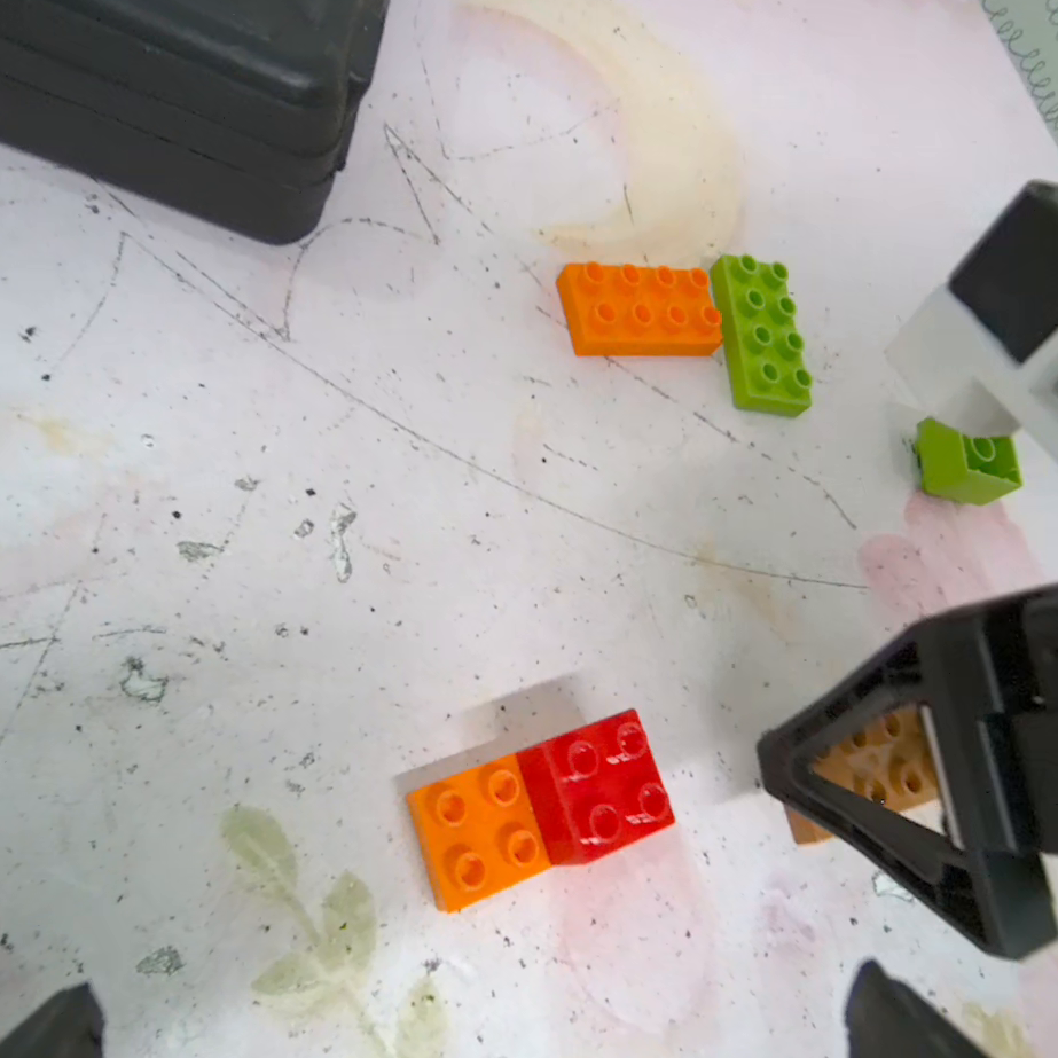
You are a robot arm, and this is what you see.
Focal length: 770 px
Q: If the screen darkens row by row starting at the top, which of the orange brick at (x=476, y=825) or the green square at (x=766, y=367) goes dark first?
A: the green square
Q: If the picture were rotated 90 degrees to the left, would the orange brick at (x=476, y=825) sit below or above the green square?
A: below
Q: Which direction, right or left as seen by the camera, moves the green square horizontally farther from the orange brick at (x=476, y=825)?
A: right
Q: Trimming the image from the bottom edge upward, which of the orange brick at (x=476, y=825) or the green square stays visible longer?
A: the green square
